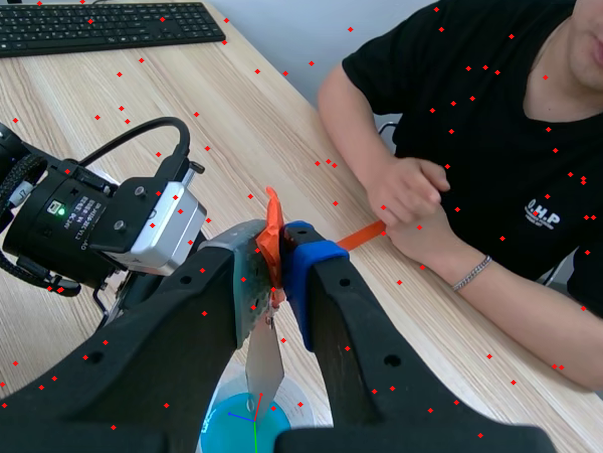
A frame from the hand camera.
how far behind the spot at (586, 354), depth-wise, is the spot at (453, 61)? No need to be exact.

7 centimetres

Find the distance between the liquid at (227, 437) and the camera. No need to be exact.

35 centimetres

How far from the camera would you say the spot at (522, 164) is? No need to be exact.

52 centimetres

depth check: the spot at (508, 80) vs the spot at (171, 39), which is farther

the spot at (171, 39)

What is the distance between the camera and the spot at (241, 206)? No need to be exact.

53 centimetres

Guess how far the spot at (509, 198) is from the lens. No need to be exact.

55 centimetres

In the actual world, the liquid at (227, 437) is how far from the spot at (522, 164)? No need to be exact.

48 centimetres

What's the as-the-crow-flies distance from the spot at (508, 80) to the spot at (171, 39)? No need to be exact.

56 centimetres

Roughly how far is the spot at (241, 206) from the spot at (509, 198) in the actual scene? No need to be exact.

38 centimetres

